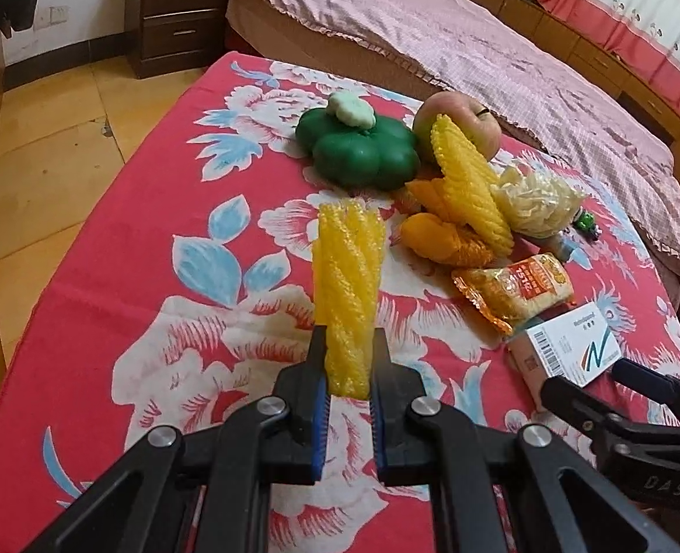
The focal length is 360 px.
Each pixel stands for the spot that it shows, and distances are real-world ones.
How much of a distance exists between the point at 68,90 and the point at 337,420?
1.67m

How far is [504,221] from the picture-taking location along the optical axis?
0.714 feet

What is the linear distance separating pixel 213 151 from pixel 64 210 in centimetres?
84.8

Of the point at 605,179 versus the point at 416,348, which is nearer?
the point at 416,348

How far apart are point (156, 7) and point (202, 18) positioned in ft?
0.72

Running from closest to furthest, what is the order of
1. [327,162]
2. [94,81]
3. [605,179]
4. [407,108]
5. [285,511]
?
[285,511] < [327,162] < [407,108] < [605,179] < [94,81]

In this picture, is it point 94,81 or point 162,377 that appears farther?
point 94,81

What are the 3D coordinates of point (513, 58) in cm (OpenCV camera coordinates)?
(68.9, -85.3, 110.6)

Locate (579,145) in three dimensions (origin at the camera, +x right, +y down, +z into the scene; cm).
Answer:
(55.3, -29.0, 65.1)

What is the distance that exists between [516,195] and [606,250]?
194mm

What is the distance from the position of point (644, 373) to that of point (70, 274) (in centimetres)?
35.5

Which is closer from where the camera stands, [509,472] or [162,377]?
[509,472]

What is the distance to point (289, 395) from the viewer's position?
0.08m

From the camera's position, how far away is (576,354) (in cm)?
18.2

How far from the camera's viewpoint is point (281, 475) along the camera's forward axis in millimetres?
65

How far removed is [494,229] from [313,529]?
192 mm

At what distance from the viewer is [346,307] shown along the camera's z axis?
10.8cm

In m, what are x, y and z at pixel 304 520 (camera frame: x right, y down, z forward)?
(-0.015, 0.100, 0.121)

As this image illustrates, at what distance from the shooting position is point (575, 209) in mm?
224

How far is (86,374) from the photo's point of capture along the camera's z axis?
0.13m

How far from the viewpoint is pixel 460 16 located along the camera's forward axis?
1352mm

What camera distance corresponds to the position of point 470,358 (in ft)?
0.61

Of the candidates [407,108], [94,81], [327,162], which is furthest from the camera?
[94,81]
